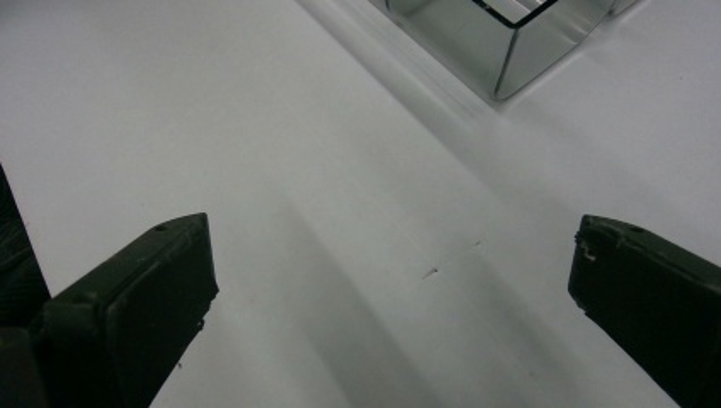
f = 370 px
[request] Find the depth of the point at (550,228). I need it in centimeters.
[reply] 12.8 centimeters
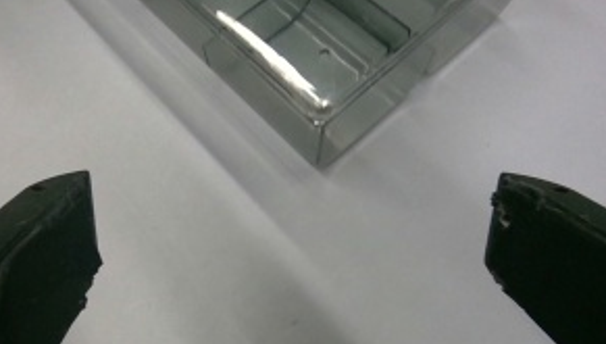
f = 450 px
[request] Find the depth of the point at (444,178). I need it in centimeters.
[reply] 18.0 centimeters
